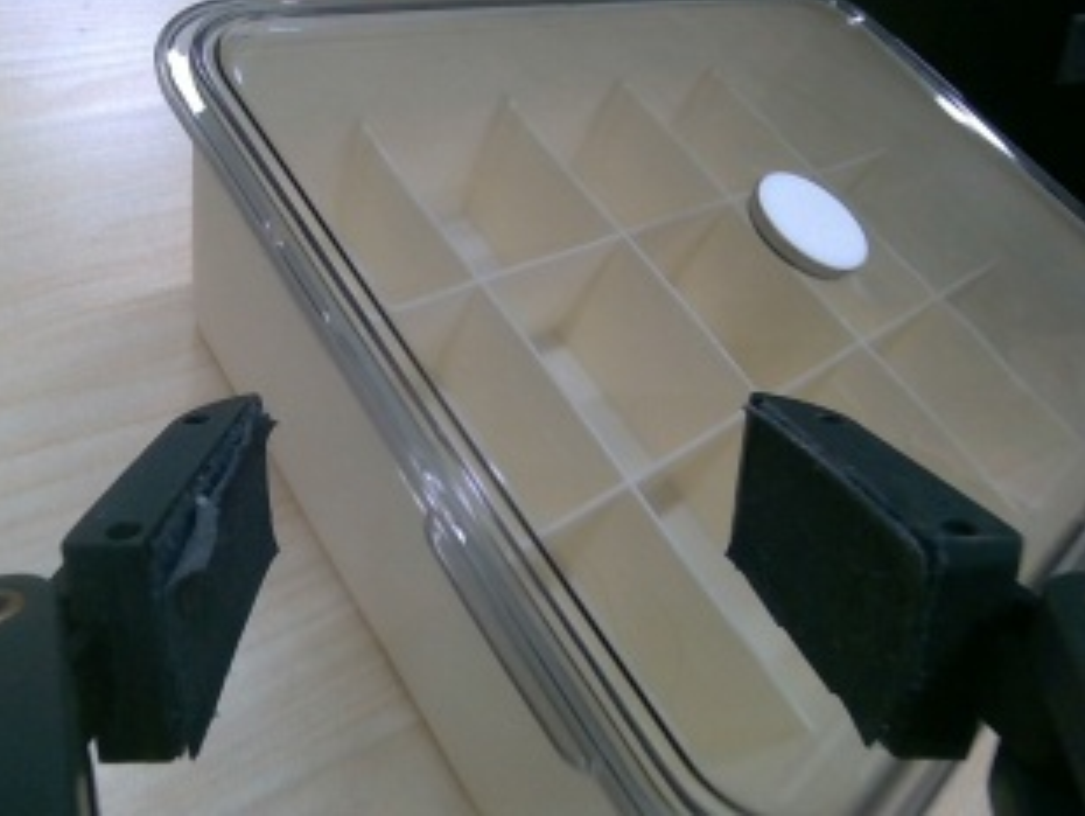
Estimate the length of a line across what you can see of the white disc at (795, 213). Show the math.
Real size ≈ 3.5 cm
Edges: (762, 180), (854, 271)
Size in the image = √((854 - 762)² + (271 - 180)²) = 129 px
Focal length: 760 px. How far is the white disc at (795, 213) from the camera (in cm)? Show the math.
Depth = focal length · real size / size in the image = 760 · 3.5 / 129 = 20.6 cm
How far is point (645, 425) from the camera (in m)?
0.242
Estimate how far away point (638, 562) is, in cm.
18.2
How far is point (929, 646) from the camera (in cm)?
6.8
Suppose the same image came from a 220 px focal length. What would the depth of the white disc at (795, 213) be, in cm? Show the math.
Depth = focal length · real size / size in the image = 220 · 3.5 / 129 = 6.0 cm
